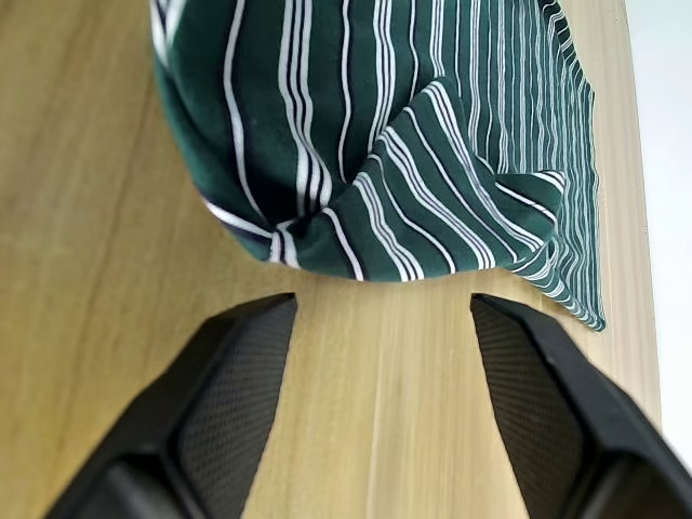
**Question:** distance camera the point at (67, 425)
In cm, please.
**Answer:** about 8.6 centimeters

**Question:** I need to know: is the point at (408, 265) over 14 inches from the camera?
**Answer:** no

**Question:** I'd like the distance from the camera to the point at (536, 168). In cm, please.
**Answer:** about 28.4 centimeters

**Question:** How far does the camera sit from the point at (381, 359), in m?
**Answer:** about 0.159 meters

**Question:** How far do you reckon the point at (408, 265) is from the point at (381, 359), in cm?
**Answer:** about 4.7 centimeters

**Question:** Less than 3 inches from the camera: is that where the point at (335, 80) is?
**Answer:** no

